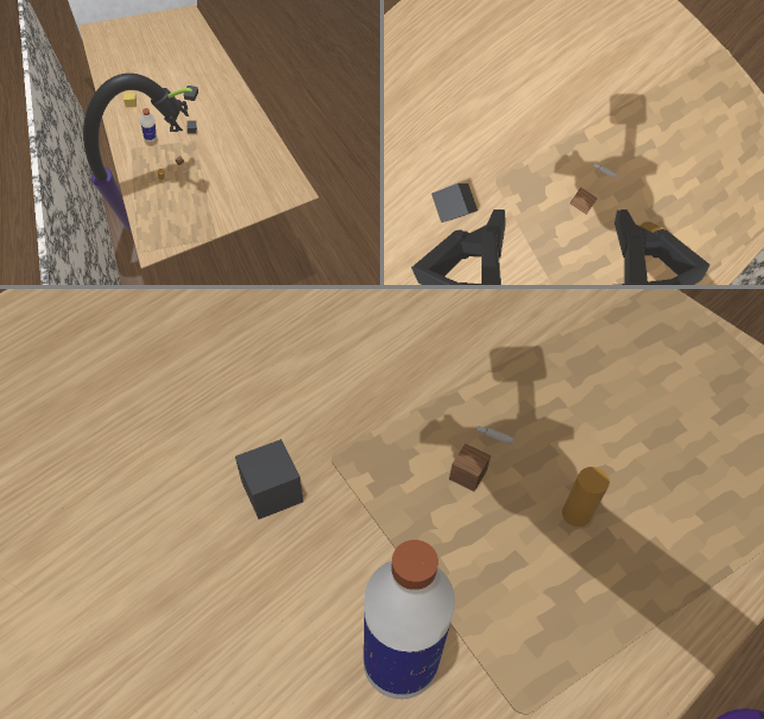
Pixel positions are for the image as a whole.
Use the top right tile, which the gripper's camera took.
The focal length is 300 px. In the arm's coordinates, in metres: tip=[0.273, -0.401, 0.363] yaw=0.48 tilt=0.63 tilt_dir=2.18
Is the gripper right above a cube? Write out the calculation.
Cube: pixel (583, 201)
Where the gripper would land if lowered vertically: (567, 195)
Error right in the picture ≈ 0.024 m
Error up in the picture ≈ -0.007 m
Picture right, in the arm's axes = (cos(yaw), sin(yaw)) = (cos(0.48), sin(0.48)) = (0.887, 0.462)
Picture up, in the arm's axes = (-sin(yaw), cos(yaw)) = (-0.462, 0.887)
Move = error right × picture right + error up × picture up = 0.024 × (0.887, 0.462) + (-0.007) × (-0.462, 0.887) = (0.025, 0.005) m
Target = tip + move = (0.273, -0.401) + (0.025, 0.005) = (0.298, -0.396) m
Distance to move = √(0.025² + 0.005²) = 0.025 m
Lined up (within 0.02 m)? 0.025 ≥ 0.02, so no
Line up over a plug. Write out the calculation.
Plug: pixel (606, 169)
Where the gripper would land if lowered vertically: (567, 195)
Error right in the picture ≈ 0.058 m
Error up in the picture ≈ 0.040 m
Picture right, in the arm's axes = (cos(yaw), sin(yaw)) = (cos(0.48), sin(0.48)) = (0.887, 0.462)
Picture up, in the arm's axes = (-sin(yaw), cos(yaw)) = (-0.462, 0.887)
Move = error right × picture right + error up × picture up = 0.058 × (0.887, 0.462) + 0.040 × (-0.462, 0.887) = (0.033, 0.062) m
Target = tip + move = (0.273, -0.401) + (0.033, 0.062) = (0.306, -0.339) m
Distance to move = √(0.033² + 0.062²) = 0.070 m
Already lined up (within 0.02 m)? 0.070 ≥ 0.02, so no
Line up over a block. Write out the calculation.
Block: pixel (455, 202)
Where the gripper would land if lowered vertically: (567, 195)
Error right in the picture ≈ -0.163 m
Error up in the picture ≈ -0.012 m
Picture right, in the arm's axes = (cos(yaw), sin(yaw)) = (cos(0.48), sin(0.48)) = (0.887, 0.462)
Picture up, in the arm's axes = (-sin(yaw), cos(yaw)) = (-0.462, 0.887)
Move = error right × picture right + error up × picture up = -0.163 × (0.887, 0.462) + (-0.012) × (-0.462, 0.887) = (-0.139, -0.086) m
Target = tip + move = (0.273, -0.401) + (-0.139, -0.086) = (0.134, -0.487) m
Distance to move = √((-0.139)² + (-0.086)²) = 0.163 m
Already lined up (within 0.02 m)? 0.163 ≥ 0.02, so no
